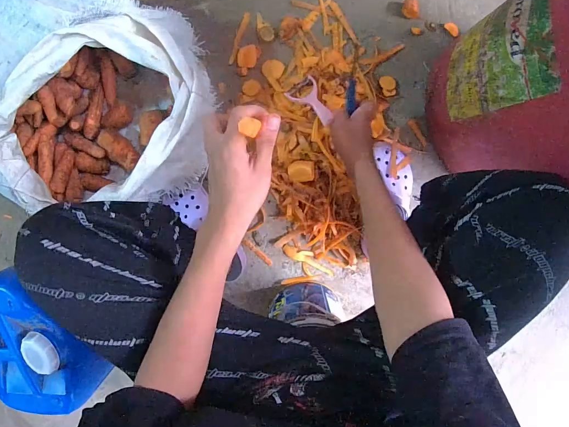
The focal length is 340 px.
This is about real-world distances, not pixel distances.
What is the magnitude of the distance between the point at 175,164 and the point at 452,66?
0.542 m

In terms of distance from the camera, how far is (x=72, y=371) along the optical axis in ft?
1.379

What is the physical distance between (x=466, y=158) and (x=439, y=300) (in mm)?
339

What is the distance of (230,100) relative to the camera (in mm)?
659

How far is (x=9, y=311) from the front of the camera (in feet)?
1.250

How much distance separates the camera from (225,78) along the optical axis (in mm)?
653

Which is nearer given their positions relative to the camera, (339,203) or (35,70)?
(35,70)

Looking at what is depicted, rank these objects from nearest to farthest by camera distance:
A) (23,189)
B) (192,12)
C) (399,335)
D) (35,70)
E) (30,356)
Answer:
1. (399,335)
2. (30,356)
3. (35,70)
4. (23,189)
5. (192,12)

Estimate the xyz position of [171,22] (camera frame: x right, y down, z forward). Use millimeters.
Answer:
(-214, -378, 564)

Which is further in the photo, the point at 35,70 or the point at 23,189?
the point at 23,189

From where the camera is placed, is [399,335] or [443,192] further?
[443,192]

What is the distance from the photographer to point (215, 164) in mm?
328

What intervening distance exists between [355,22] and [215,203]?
21.50 inches

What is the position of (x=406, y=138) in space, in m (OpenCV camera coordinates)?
(0.261, -0.160, 0.679)

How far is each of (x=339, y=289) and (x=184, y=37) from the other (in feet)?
2.027

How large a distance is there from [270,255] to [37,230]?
0.501m

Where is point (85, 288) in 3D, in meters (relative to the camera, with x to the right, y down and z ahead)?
(-0.194, 0.073, 0.285)

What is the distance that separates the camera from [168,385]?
295mm

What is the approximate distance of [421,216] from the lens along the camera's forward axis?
0.503m

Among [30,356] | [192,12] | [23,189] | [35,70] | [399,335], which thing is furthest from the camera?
[192,12]

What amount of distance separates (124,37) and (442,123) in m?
0.605

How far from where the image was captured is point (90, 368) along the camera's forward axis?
1.437 feet

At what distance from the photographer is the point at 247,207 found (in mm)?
330
